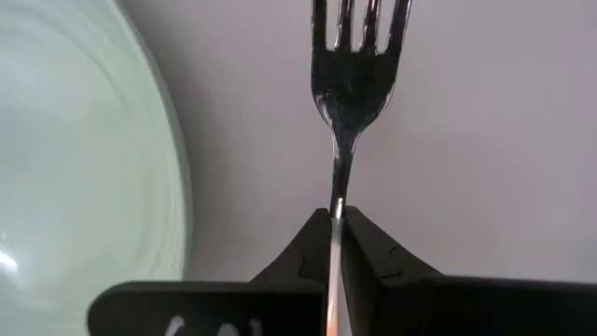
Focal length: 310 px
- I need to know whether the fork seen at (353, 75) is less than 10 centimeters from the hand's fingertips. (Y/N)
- Y
